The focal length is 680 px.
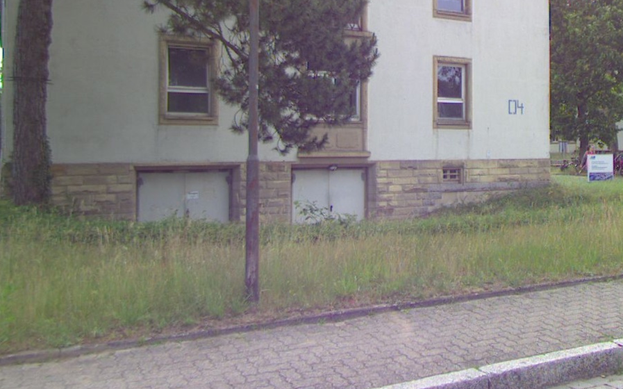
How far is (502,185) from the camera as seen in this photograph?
897 inches

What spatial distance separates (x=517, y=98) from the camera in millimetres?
22871

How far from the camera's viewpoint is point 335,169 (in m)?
20.8

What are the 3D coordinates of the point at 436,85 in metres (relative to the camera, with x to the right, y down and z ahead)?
(4.72, -3.91, 25.18)

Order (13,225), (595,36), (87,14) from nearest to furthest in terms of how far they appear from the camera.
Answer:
(13,225)
(87,14)
(595,36)

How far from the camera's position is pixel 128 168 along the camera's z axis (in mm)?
18219

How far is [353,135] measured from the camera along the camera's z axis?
67.3 ft

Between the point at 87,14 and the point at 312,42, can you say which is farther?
the point at 87,14

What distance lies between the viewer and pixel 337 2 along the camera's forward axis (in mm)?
10640

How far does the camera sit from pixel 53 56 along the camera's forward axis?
57.1 feet

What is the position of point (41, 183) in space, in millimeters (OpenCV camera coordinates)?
(-5116, -266, 14171)

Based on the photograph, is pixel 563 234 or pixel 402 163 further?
pixel 402 163

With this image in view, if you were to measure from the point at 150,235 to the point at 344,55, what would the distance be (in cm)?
705

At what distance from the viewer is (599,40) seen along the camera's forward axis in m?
32.3

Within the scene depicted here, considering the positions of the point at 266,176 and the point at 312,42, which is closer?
the point at 312,42

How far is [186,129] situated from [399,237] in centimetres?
1103

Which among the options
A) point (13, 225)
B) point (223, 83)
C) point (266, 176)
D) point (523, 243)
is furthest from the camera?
point (266, 176)

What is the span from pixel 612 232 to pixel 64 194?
1339cm

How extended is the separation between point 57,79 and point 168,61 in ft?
15.8

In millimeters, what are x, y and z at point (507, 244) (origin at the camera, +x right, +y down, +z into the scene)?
(2263, 561, 7743)

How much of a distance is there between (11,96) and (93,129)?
4.18 metres

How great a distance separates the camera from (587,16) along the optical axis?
109 feet

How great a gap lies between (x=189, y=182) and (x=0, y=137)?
453 cm
